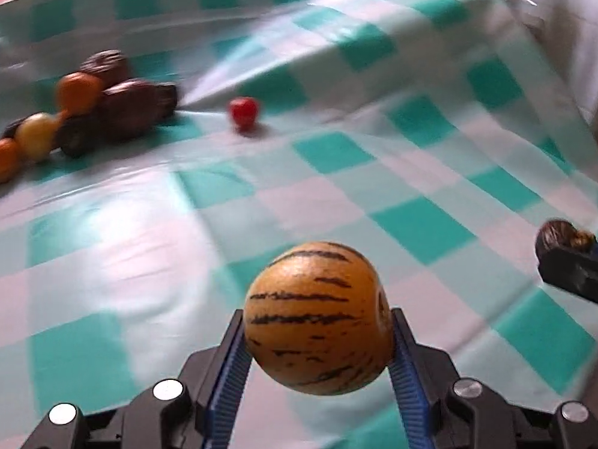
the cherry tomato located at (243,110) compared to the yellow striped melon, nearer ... yellow striped melon
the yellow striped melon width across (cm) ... 4
